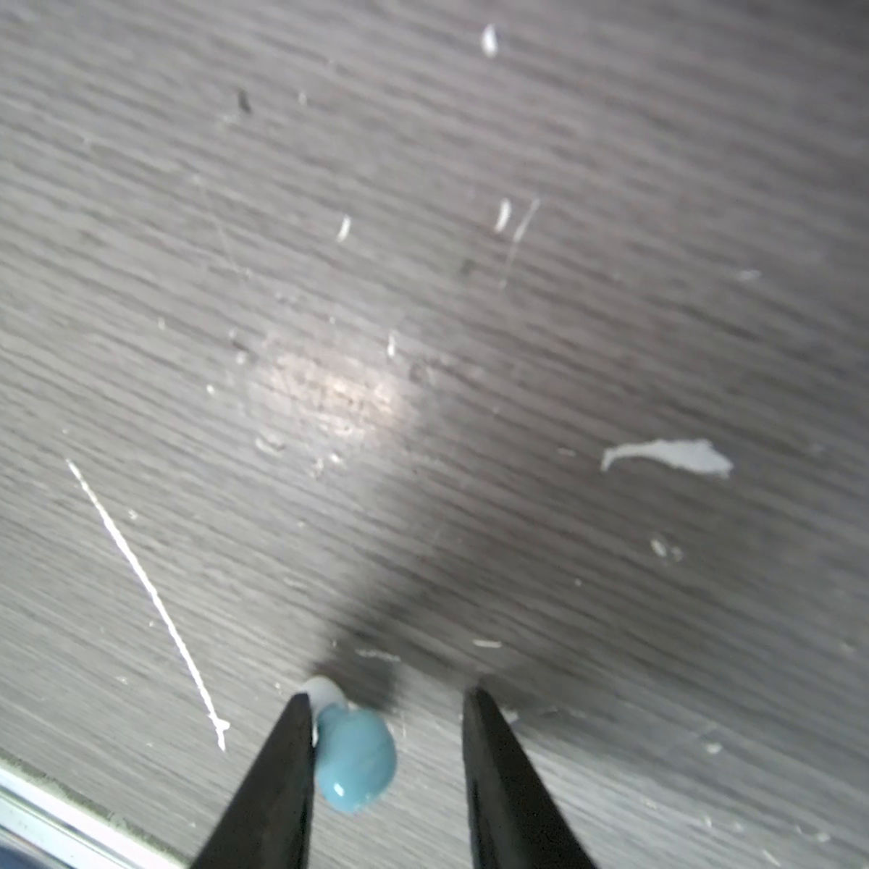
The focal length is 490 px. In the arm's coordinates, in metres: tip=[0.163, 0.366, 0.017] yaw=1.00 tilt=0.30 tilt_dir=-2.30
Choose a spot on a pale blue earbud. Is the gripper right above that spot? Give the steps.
Pale blue earbud: pixel (353, 760)
Where the gripper would land: (401, 715)
Gap right in the picture ~ -0.005 m
Gap up in the picture ~ 0.000 m
Picture right, in the arm's axes = (cos(yaw), sin(yaw)) = (cos(1.00), sin(1.00)) = (0.540, 0.841)
Picture up, in the arm's axes = (-sin(yaw), cos(yaw)) = (-0.841, 0.540)
Move = gap right * picture right + gap up * picture up = -0.005 * (0.540, 0.841) + 0.000 * (-0.841, 0.540) = (-0.003, -0.004) m
New position = tip + move = (0.163, 0.366) + (-0.003, -0.004) = (0.160, 0.362) m
Length of the move = sqrt((-0.003)**2 + (-0.004)**2) = 0.005 m
Lined up (within 0.02 m)? 0.005 < 0.02, so yes
